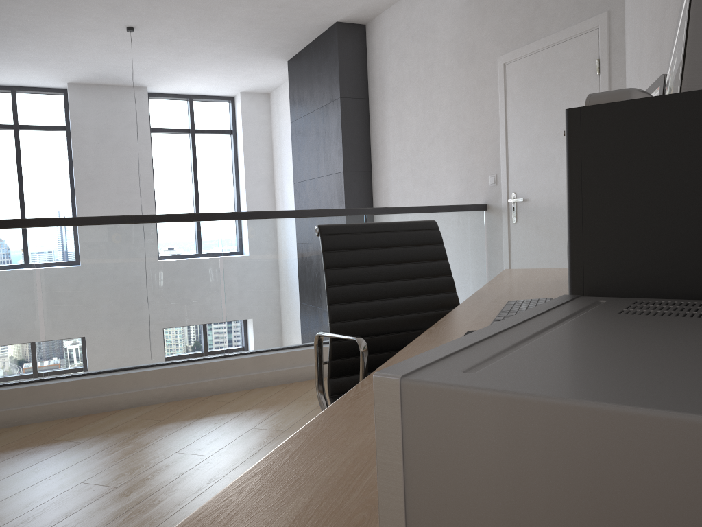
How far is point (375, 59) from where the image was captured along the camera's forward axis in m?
6.01

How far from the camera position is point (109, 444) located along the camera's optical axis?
9.44 feet

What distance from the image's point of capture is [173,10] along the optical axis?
218 inches

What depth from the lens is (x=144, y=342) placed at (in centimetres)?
359

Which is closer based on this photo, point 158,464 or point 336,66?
point 158,464

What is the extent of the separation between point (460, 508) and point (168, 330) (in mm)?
3603

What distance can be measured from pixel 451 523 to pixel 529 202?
410 cm

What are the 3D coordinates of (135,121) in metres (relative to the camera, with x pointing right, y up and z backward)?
(-2.95, 1.95, -8.32)

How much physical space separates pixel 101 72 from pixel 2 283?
505cm

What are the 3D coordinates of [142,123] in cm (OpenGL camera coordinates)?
(-286, 193, -836)

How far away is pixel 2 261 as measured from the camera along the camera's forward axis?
129 inches

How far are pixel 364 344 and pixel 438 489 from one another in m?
1.37

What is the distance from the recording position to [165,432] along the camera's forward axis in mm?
3021

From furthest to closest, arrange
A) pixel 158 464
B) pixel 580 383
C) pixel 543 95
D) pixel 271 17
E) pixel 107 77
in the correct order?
pixel 107 77 → pixel 271 17 → pixel 543 95 → pixel 158 464 → pixel 580 383

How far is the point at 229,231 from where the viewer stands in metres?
3.78

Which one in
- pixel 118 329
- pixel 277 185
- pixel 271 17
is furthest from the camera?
pixel 277 185

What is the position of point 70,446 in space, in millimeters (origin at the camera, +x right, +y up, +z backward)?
(-1331, -866, -2882)

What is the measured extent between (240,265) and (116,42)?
389 centimetres

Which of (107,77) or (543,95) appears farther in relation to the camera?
(107,77)

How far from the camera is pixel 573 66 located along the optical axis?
3.71 m

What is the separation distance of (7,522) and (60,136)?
732 cm

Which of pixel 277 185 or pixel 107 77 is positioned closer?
pixel 107 77

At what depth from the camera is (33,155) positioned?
8.23m
